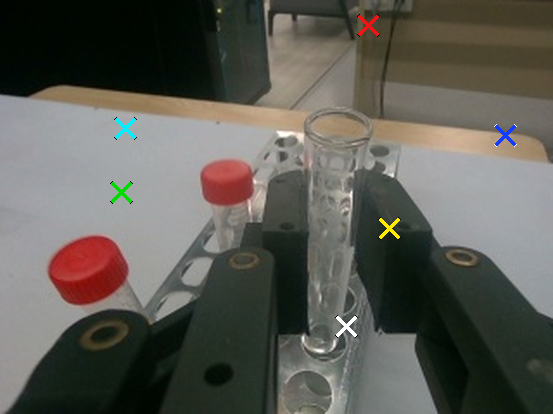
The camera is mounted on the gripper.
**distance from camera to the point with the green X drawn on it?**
The point with the green X drawn on it sits about 38.9 cm away.

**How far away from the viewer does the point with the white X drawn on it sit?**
Close to 16.1 cm.

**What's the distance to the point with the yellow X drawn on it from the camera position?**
7.5 cm or so.

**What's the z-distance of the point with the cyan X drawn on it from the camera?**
50.2 cm from the camera.

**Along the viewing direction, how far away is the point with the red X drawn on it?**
137.1 cm from the camera.

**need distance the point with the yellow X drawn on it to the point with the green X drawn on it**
Estimated: 36.1 cm.

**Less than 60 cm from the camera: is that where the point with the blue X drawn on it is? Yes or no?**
Yes

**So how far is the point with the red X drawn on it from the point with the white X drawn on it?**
About 144.8 cm.

